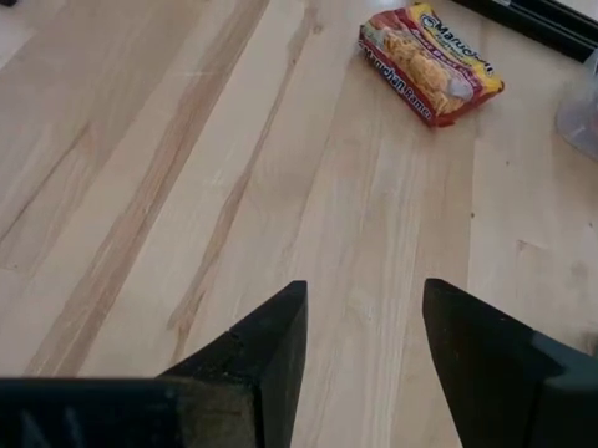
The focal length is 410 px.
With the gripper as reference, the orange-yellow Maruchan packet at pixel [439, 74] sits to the right.
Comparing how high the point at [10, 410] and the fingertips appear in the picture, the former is lower.
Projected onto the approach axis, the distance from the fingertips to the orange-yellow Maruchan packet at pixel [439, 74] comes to 0.287 meters.
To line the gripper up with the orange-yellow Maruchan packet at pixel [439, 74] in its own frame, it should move 0.089 meters to the right and 0.057 meters up.
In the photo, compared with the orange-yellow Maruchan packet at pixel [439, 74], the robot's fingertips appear lower.
